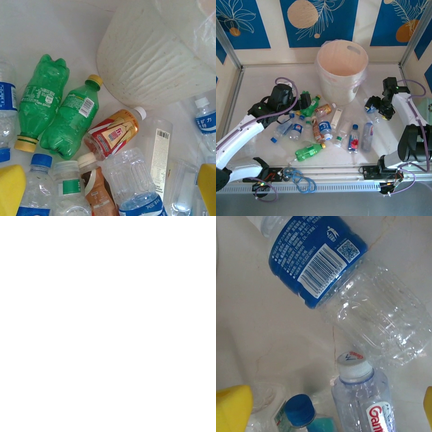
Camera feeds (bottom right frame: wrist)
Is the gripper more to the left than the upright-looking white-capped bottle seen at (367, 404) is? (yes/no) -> yes
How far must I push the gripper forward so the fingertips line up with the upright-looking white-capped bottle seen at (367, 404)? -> 4.1 cm
